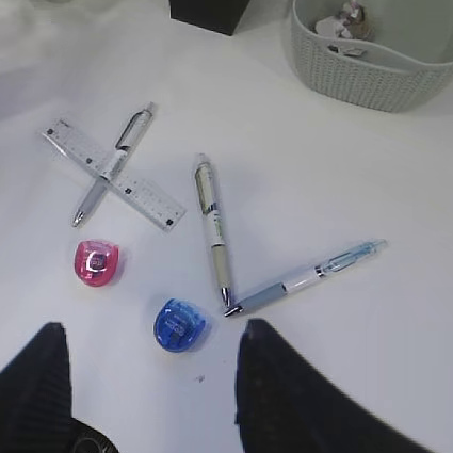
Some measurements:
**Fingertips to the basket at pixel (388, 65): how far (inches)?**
roughly 15.2 inches

